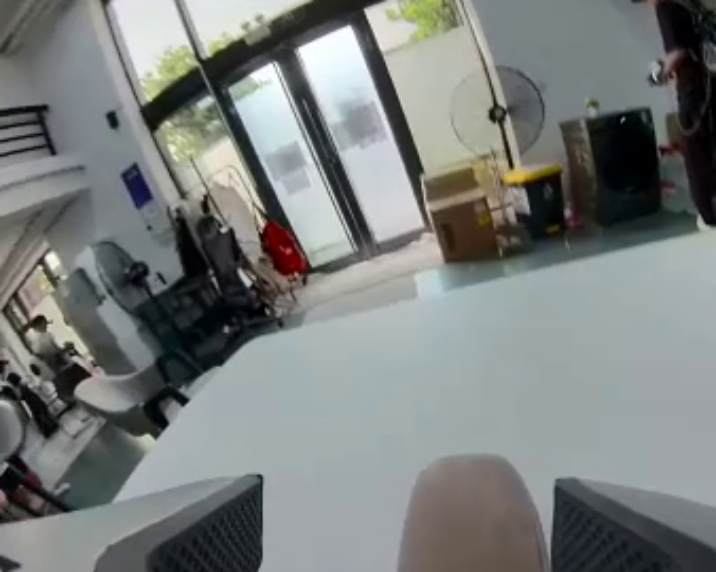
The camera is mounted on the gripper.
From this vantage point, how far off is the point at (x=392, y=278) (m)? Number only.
2.88
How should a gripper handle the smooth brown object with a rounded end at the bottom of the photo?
Line the jaws up on either side of it and close them gently so it doesn't slip or get marked.
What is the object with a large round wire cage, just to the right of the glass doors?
A large fan
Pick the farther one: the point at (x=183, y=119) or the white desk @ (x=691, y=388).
point at (x=183, y=119)
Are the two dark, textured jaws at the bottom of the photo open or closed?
The gripper is open, with its jaws well apart.
